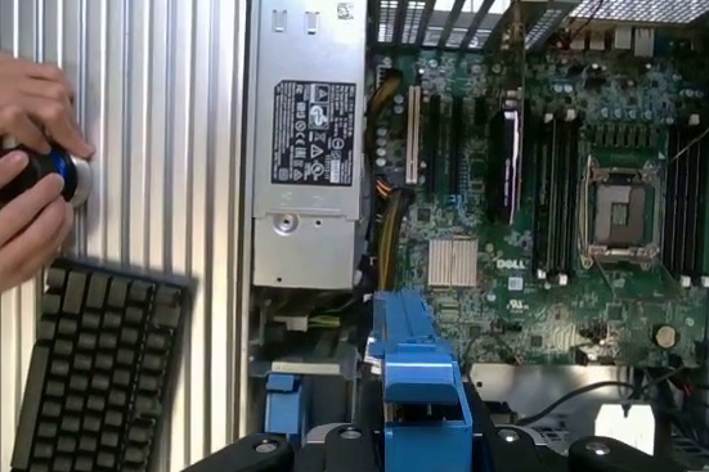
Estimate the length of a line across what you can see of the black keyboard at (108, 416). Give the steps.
True span ≈ 12.1 cm
Edges: (23, 400), (159, 426)
Span in pixels = √((159 - 23)² + (426 - 400)²) = 138 px
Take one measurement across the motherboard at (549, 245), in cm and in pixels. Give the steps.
True span ≈ 29.3 cm
Edges: (544, 50), (553, 363)
Span in pixels = √((553 - 544)² + (363 - 50)²) = 313 px
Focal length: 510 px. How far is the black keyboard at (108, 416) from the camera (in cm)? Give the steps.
Depth = focal length × true span / span in pixels = 510 × 12.1 / 138 = 44.7 cm
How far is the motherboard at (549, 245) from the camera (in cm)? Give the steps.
Depth = focal length × true span / span in pixels = 510 × 29.3 / 313 = 47.7 cm
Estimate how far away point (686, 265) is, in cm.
46.9
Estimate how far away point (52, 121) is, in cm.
43.4
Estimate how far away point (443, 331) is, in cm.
47.2
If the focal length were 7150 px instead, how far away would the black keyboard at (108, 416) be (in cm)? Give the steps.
Depth = focal length × true span / span in pixels = 7150 × 12.1 / 138 = 626.9 cm
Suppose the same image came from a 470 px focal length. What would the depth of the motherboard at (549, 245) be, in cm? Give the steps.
Depth = focal length × true span / span in pixels = 470 × 29.3 / 313 = 44.0 cm
